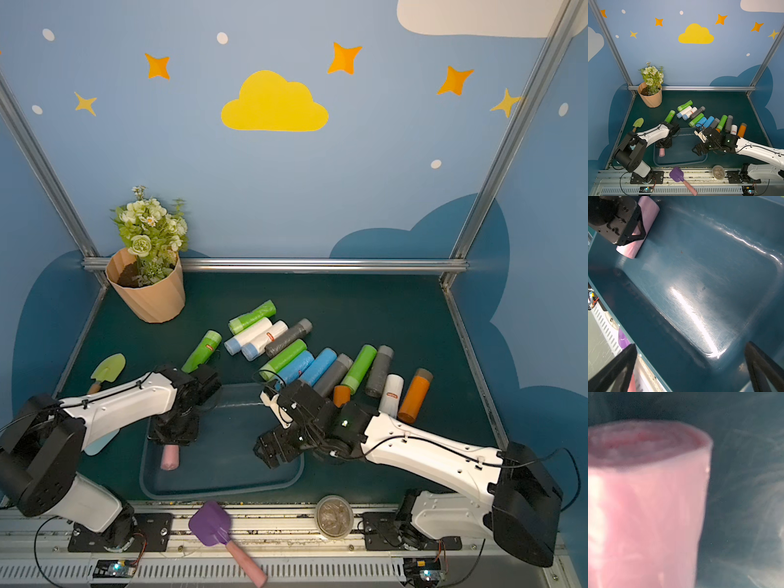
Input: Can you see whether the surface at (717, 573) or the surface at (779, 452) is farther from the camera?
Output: The surface at (717, 573).
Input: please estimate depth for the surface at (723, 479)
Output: ~8.5 cm.
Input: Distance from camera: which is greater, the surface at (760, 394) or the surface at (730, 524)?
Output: The surface at (730, 524).
